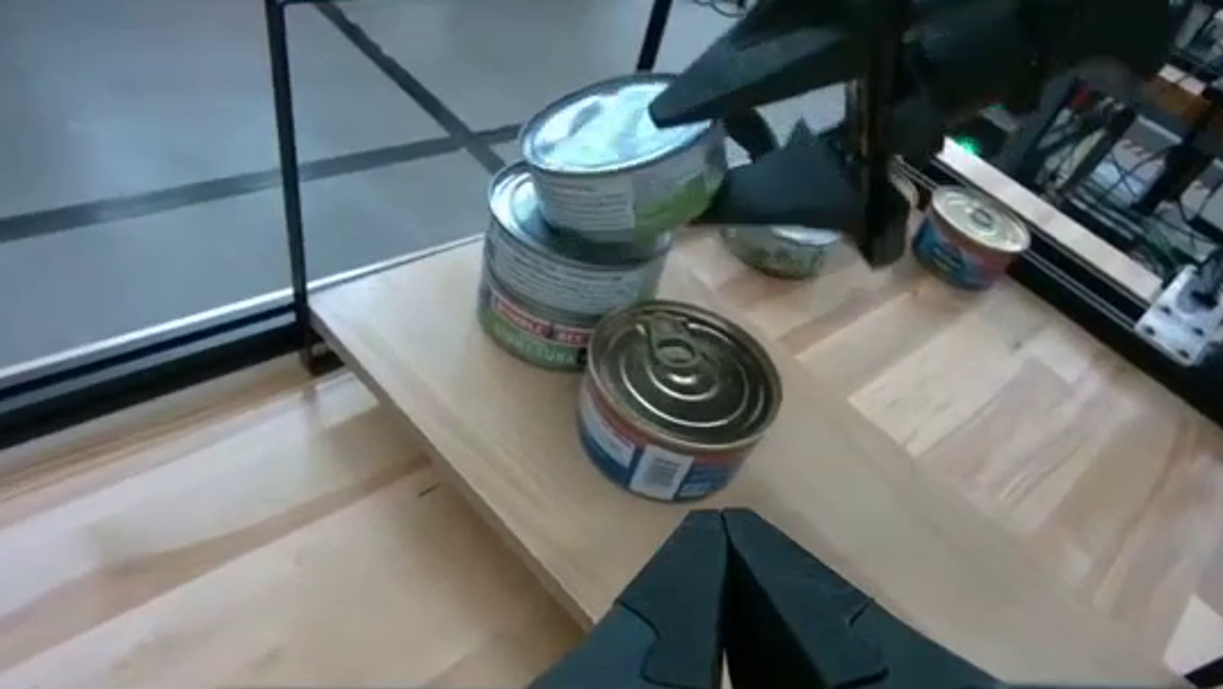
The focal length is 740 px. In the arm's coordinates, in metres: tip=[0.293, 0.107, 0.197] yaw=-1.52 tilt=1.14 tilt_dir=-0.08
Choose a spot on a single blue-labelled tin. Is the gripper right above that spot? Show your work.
Single blue-labelled tin: at (678, 407)
Spot straight below the gripper: below the image
Offset right in the image ≈ 0.029 m
Offset up in the image ≈ 0.150 m
Image right, in the arm's axes = (cos(yaw), sin(yaw)) = (cos(-1.52), sin(-1.52)) = (0.051, -0.999)
Image up, in the arm's axes = (-sin(yaw), cos(yaw)) = (0.999, 0.051)
Move = offset right * image right + offset up * image up = 0.029 * (0.051, -0.999) + 0.150 * (0.999, 0.051) = (0.151, -0.021) m
New position = tip + move = (0.293, 0.107) + (0.151, -0.021) = (0.444, 0.086) m
Length of the move = sqrt(0.151^2 + (-0.021)^2) = 0.152 m
Lined up (within 0.02 m)? 0.152 >= 0.02, so no
